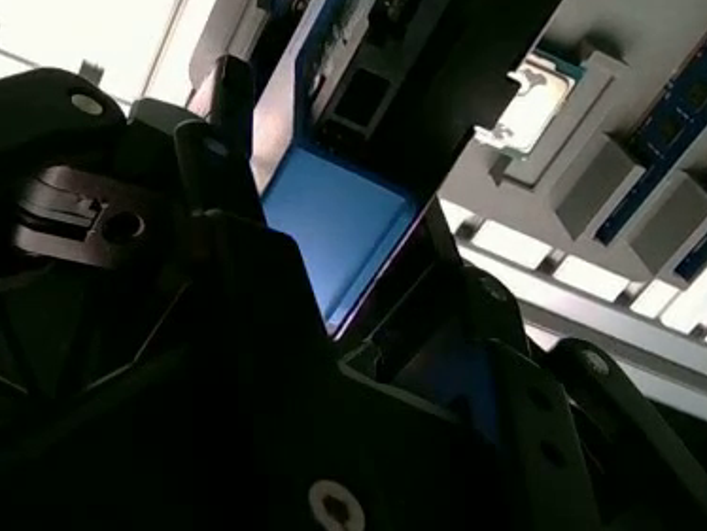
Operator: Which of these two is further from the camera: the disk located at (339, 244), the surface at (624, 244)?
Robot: The surface at (624, 244).
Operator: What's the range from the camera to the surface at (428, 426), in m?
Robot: Roughly 0.093 meters.
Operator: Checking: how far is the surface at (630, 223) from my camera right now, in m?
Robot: Roughly 0.272 meters.
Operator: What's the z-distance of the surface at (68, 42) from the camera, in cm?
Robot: Roughly 25.0 centimeters.
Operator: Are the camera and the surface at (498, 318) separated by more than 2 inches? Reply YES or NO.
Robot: YES.
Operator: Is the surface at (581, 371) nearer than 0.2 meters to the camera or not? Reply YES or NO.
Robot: YES.
